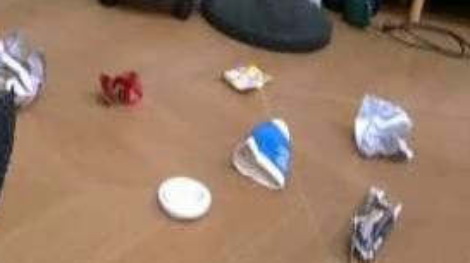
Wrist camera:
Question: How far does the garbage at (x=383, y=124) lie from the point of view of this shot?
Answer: 1.22 metres

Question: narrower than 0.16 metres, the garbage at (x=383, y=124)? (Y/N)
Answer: Y

